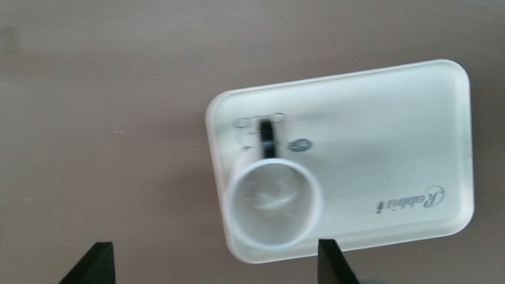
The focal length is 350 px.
Which of the gripper's sides, left or right, faces away from the black loop handle from the wrist camera's view?
(A) left
(B) right
(A)
Taking image rows numbered from the bottom, is the row of the cup minus the row of the black loop handle negative or positive?
(A) positive
(B) negative
(B)
